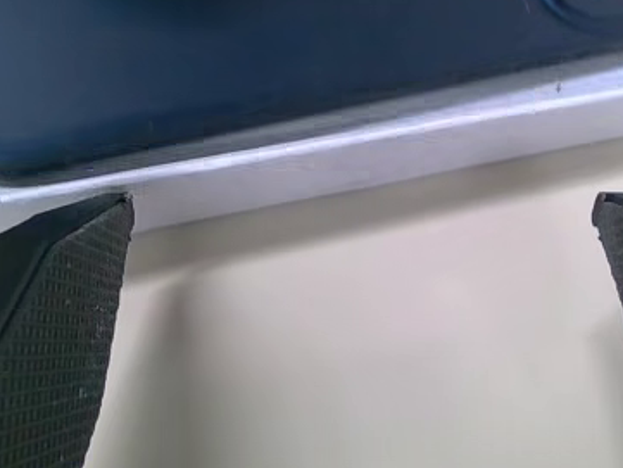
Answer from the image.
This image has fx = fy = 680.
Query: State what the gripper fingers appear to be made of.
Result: They appear to be made of rubber or plastic.
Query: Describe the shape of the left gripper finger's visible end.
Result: It tapers towards a narrow, blunt tip.
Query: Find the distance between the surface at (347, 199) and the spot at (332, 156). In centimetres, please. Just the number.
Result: 2.0
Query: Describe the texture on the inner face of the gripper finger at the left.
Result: a fine raised grid
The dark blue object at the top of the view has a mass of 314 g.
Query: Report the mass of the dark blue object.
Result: The dark blue object has a mass of 314 g.
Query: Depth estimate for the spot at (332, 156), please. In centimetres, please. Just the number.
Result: 11.6
